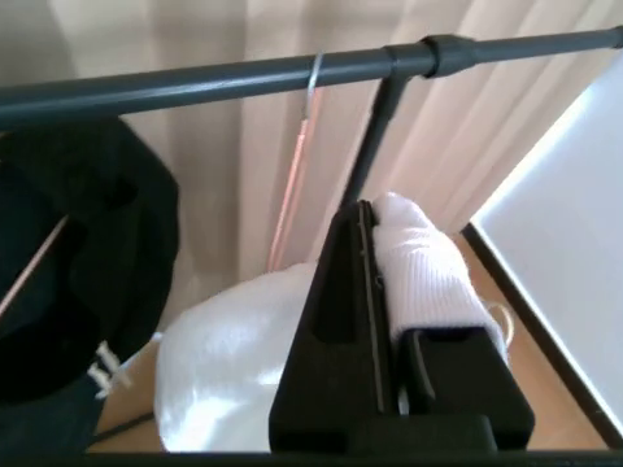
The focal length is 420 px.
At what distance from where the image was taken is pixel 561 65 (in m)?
1.025

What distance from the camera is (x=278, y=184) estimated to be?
0.986 m

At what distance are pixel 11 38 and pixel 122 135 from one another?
18.4cm

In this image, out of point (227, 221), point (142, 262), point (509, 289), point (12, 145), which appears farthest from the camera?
point (509, 289)

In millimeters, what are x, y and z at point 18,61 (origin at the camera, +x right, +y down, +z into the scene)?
(-355, -210, 542)

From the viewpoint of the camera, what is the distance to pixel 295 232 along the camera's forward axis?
122.2 centimetres

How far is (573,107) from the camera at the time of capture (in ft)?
4.009

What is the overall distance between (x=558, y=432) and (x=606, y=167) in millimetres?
928

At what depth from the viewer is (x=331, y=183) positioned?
3.482 feet

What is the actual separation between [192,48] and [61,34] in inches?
6.51

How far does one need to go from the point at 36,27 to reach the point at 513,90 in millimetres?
989

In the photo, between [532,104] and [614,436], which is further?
[614,436]

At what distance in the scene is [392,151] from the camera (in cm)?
105.7

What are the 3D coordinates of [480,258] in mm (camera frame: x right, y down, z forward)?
(716, 107, 1749)

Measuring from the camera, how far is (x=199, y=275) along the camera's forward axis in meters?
1.240

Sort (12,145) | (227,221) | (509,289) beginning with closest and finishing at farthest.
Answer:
(12,145) < (227,221) < (509,289)

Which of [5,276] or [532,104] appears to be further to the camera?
[532,104]

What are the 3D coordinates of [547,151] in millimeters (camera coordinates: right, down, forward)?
(775, -272, 1341)

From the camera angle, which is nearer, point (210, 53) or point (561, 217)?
point (210, 53)

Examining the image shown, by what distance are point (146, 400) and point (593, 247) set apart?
1.449m

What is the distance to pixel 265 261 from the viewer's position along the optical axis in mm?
1290

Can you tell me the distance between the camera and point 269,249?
1.245 metres

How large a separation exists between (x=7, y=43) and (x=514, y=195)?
148.2 cm
